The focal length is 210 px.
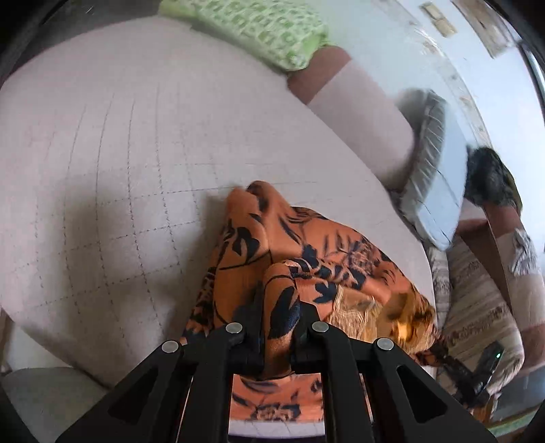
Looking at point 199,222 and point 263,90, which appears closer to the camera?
point 199,222

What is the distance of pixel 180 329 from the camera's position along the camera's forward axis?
156 millimetres

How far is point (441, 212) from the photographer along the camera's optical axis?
643mm

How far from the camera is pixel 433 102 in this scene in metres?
0.554

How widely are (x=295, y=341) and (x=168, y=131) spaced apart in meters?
0.259

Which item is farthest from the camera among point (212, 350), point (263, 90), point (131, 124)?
point (263, 90)

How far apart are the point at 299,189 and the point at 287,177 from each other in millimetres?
29

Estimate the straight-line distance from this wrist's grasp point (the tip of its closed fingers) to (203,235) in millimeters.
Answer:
107

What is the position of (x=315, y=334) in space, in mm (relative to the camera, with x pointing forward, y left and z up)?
(72, -16, -40)

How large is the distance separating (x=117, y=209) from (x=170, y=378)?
0.548 feet

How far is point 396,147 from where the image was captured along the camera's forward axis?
62.3cm

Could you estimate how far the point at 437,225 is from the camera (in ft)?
2.150

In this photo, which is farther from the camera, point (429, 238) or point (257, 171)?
point (429, 238)

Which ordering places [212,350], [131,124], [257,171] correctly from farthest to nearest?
[257,171], [131,124], [212,350]

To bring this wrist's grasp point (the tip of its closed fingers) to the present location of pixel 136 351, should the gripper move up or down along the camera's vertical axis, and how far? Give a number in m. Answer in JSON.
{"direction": "down", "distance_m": 0.064}

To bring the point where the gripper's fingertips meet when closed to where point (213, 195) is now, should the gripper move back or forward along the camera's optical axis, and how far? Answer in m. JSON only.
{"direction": "forward", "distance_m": 0.102}

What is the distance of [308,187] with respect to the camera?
0.361 meters

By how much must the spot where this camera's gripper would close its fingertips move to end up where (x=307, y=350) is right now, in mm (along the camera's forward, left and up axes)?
(-63, -13, -10)

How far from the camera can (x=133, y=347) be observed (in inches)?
4.84

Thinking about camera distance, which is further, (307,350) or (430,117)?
(430,117)

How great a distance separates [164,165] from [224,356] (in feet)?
0.678

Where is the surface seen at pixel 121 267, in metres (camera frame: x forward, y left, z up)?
(0.143, 0.127, -0.033)

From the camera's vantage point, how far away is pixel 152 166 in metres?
0.192

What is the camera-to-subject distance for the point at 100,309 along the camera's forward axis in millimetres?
118

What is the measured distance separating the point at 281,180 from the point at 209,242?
0.162 metres

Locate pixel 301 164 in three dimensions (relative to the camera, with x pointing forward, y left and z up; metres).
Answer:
(0.380, -0.053, 0.120)

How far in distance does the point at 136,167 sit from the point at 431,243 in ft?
3.165
